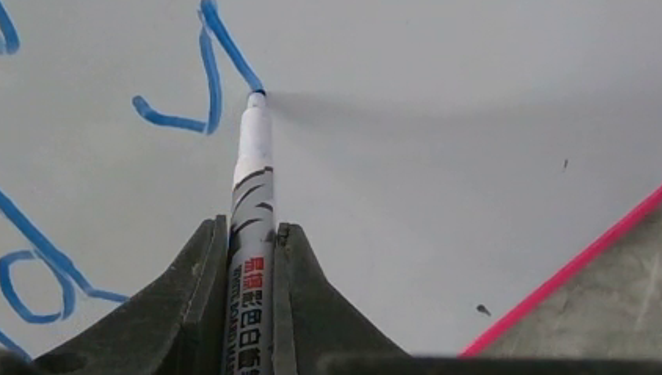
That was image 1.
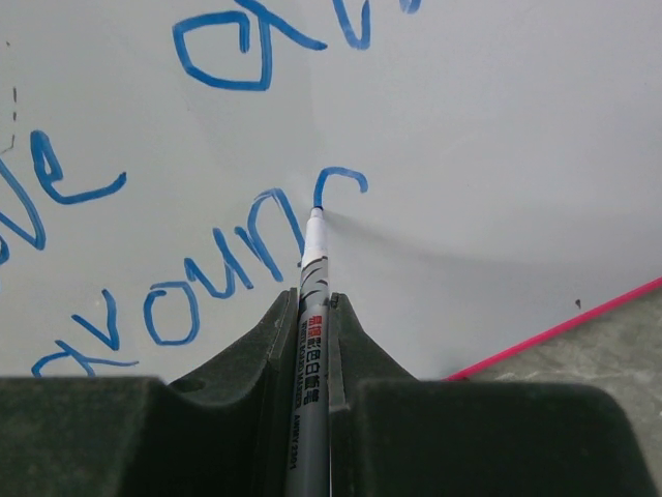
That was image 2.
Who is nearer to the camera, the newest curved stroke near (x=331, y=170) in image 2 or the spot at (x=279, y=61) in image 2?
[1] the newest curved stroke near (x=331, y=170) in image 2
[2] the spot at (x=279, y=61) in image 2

2

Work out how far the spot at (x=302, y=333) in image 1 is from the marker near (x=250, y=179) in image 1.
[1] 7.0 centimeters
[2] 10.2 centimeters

1

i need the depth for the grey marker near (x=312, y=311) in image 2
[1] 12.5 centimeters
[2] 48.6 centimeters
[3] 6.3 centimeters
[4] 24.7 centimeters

1

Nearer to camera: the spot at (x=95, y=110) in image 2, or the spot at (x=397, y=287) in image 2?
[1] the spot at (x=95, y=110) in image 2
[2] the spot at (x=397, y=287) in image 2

1

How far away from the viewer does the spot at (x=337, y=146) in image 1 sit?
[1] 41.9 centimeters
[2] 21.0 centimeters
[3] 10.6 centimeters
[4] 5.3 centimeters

2

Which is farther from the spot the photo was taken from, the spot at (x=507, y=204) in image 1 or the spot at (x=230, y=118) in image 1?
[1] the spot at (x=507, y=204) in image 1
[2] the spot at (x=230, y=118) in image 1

1

